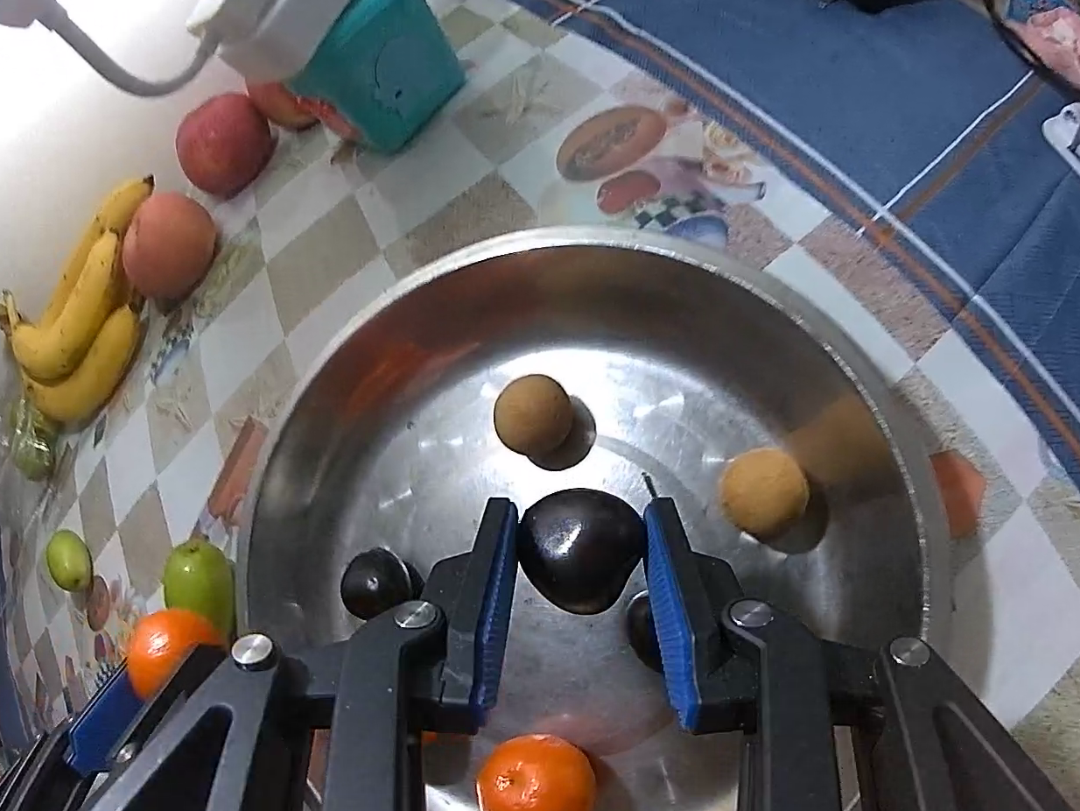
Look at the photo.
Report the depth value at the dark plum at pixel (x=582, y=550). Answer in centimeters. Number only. 10.8
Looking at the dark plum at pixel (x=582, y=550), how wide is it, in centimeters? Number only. 2.7
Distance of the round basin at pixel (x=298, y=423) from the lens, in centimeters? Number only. 18.6
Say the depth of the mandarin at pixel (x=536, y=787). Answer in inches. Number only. 4.7
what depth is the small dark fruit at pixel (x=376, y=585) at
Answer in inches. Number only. 6.5
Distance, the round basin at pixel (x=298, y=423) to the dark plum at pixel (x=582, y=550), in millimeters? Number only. 134
